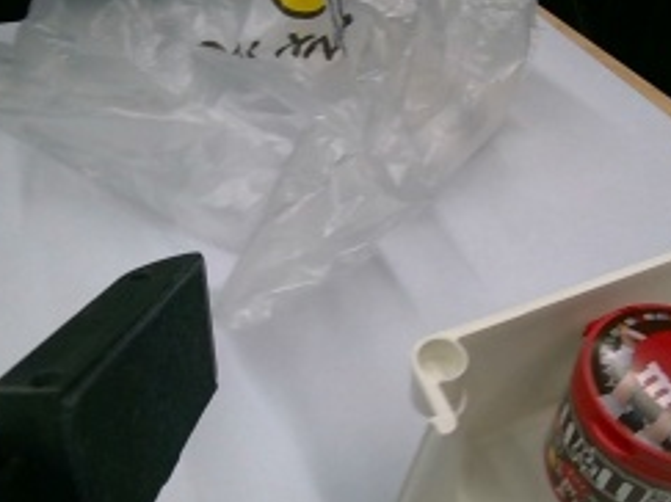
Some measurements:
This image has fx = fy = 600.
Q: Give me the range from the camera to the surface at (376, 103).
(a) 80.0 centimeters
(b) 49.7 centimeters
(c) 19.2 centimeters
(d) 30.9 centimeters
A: d
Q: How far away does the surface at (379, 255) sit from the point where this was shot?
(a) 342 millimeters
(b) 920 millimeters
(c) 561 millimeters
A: a
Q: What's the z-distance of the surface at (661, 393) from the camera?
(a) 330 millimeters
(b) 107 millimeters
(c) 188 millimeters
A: c
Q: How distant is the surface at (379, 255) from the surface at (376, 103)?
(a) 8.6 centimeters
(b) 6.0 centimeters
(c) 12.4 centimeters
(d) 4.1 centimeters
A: a
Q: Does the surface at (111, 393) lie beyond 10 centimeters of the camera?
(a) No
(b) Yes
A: a
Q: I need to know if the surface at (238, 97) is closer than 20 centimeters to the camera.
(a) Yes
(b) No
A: b
